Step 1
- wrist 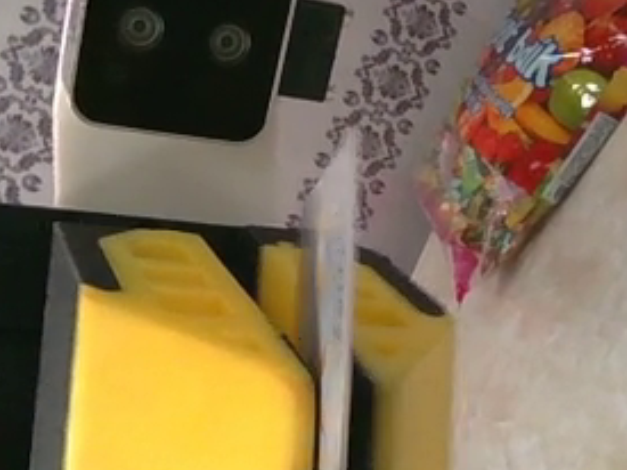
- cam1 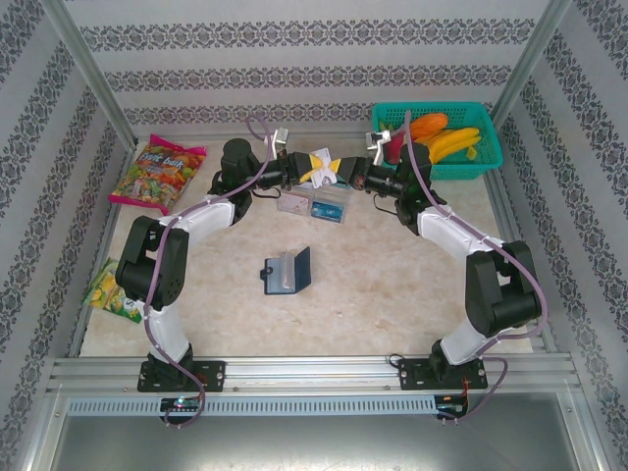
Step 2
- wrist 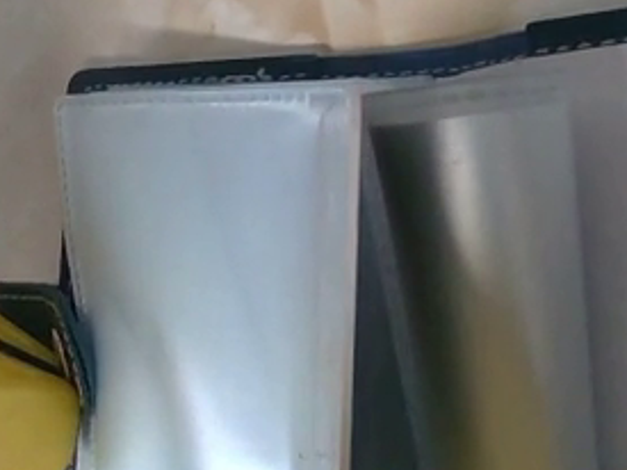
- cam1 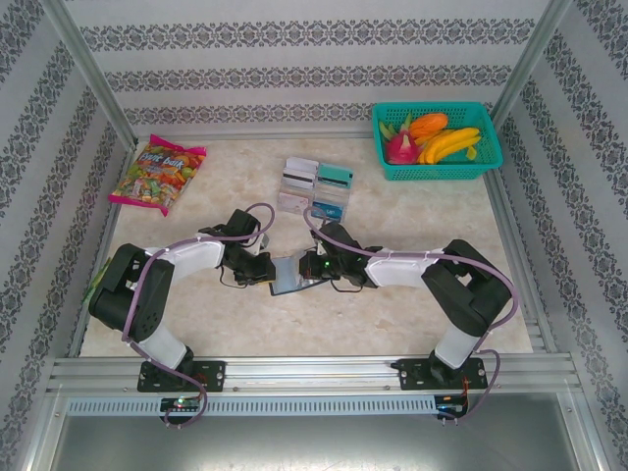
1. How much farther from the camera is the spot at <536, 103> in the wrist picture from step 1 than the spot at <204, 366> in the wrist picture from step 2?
0.440m
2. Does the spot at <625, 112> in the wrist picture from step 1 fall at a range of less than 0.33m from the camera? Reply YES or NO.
NO
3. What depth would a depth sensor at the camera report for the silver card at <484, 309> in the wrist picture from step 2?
0.102m
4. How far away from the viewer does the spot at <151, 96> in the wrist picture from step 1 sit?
0.186m
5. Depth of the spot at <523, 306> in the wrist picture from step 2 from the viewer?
0.101m
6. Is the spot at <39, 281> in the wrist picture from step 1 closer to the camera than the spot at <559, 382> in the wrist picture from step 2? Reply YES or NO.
NO
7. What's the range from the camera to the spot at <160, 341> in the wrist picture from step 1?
0.118m
